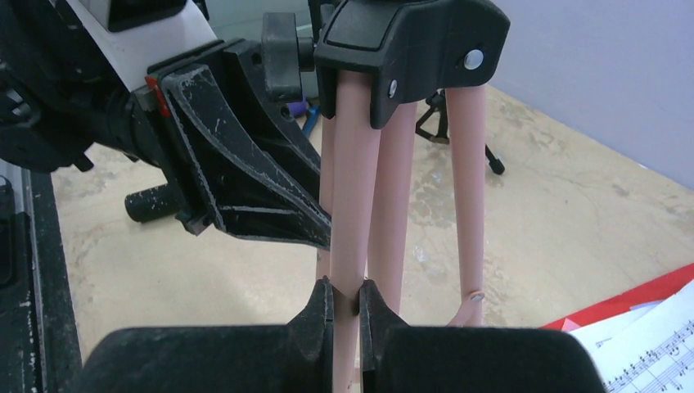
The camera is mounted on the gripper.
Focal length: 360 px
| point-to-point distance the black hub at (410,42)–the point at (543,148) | 510mm |
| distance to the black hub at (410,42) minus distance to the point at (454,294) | -287mm |
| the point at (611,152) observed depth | 511mm |
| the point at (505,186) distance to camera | 479mm |
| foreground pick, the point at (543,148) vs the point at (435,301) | The point at (435,301) |
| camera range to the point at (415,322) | 364mm |
